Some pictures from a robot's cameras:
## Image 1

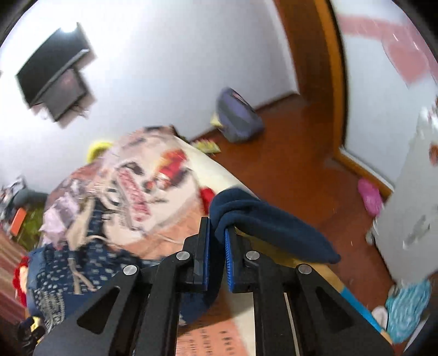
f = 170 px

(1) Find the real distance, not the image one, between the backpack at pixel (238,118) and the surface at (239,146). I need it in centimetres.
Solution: approx. 23 cm
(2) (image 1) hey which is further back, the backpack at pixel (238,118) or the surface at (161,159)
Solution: the backpack at pixel (238,118)
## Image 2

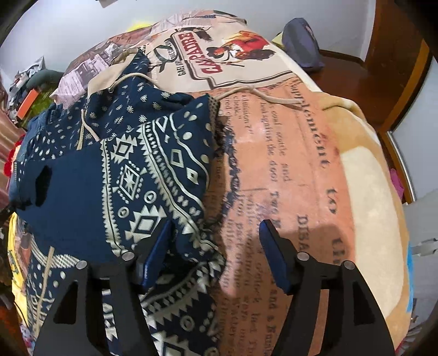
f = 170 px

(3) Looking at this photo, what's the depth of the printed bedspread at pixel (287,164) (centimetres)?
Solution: approx. 15 cm
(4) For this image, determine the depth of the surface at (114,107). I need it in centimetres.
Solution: approx. 21 cm
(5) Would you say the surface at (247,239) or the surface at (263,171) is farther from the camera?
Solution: the surface at (263,171)
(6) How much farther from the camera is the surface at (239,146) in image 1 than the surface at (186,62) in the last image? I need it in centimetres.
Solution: 110 cm
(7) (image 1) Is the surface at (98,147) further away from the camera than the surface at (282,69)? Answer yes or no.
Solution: no
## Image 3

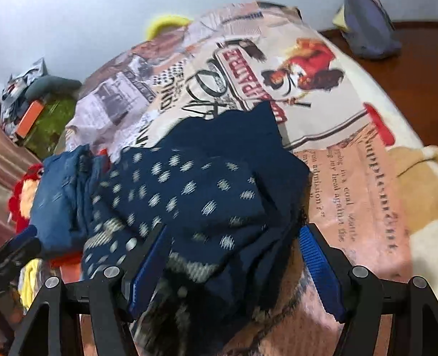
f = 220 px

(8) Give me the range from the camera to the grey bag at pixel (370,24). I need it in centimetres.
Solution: approx. 79 cm
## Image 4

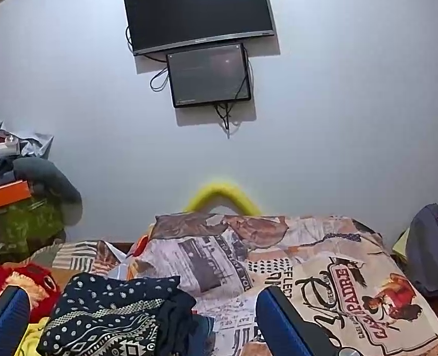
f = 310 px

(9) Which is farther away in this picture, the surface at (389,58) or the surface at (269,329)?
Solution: the surface at (389,58)
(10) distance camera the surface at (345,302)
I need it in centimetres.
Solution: approx. 66 cm
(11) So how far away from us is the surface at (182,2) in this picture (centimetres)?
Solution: approx. 143 cm
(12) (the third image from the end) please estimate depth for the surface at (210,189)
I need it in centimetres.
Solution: approx. 17 cm
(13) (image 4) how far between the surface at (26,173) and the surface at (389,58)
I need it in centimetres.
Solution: approx. 208 cm
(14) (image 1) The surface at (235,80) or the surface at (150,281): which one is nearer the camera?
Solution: the surface at (150,281)
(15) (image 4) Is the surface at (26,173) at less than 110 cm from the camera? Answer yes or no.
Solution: no
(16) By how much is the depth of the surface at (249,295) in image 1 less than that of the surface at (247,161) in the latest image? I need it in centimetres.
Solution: 149 cm
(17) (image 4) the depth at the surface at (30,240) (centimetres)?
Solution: approx. 145 cm
